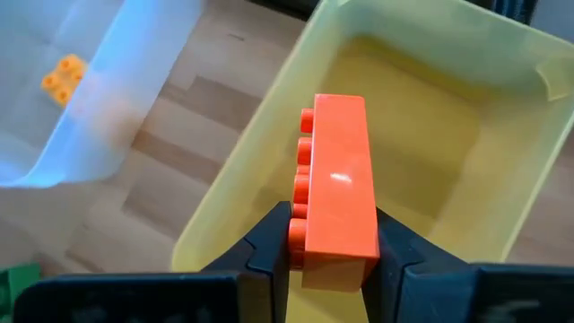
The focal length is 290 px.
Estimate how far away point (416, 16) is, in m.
0.161
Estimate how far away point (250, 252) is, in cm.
6.7
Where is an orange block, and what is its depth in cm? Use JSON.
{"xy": [334, 232], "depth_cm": 7.8}
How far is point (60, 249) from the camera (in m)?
0.210
